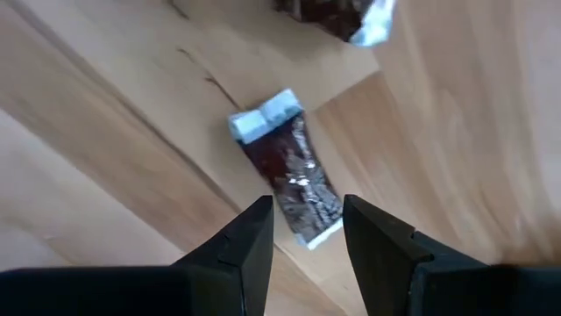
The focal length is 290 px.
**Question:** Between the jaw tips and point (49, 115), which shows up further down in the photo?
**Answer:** In the photo, the jaw tips appear further down.

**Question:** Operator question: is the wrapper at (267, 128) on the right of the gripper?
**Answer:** no

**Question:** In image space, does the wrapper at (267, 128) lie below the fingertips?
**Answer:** No.

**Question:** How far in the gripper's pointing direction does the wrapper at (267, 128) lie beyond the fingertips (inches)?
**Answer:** 0.7 inches more.

